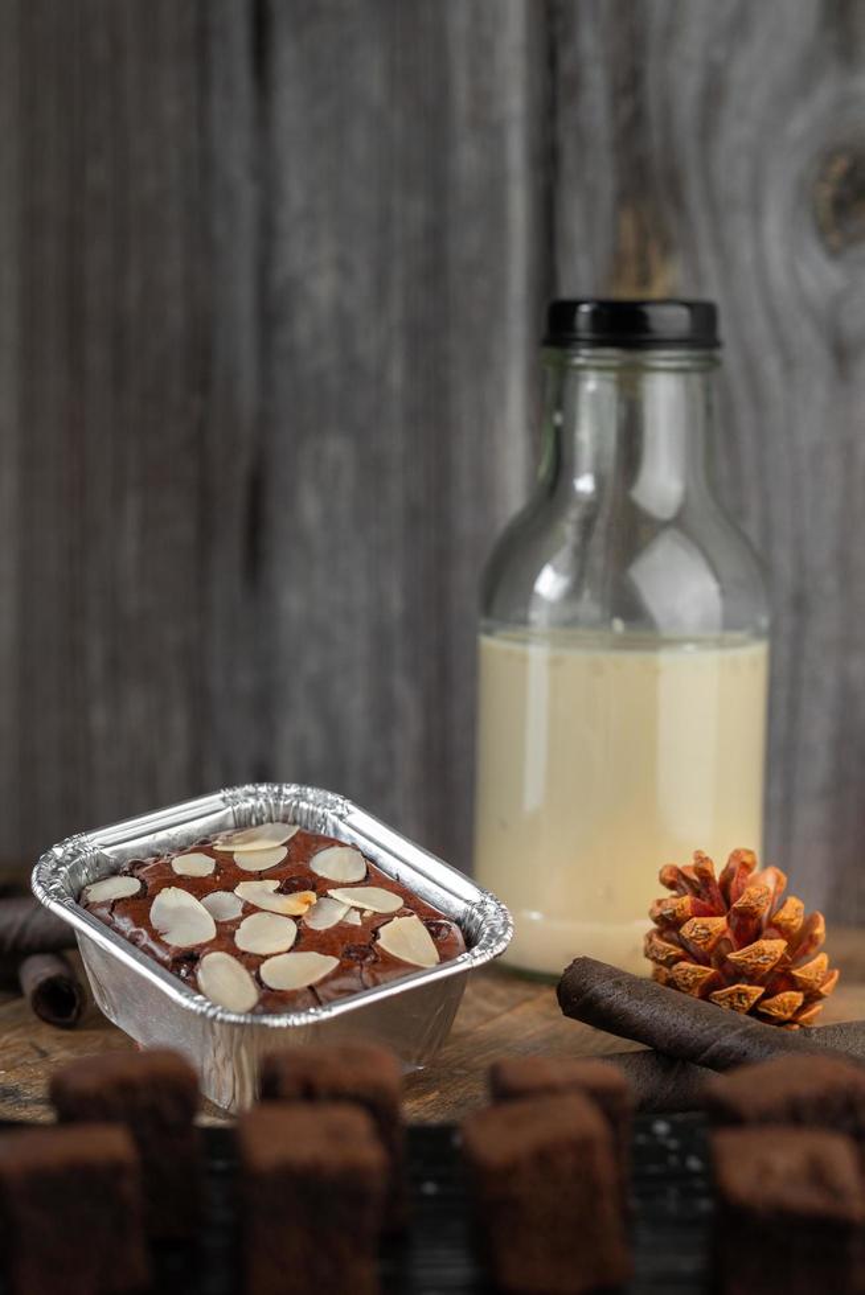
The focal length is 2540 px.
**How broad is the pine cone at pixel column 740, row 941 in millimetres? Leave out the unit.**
46

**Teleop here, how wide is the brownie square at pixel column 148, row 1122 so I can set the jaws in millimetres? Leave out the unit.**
25

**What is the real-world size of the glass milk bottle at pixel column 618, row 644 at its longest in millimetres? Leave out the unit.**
161

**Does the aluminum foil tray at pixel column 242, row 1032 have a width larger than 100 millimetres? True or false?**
False.

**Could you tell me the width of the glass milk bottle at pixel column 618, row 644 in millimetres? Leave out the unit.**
71

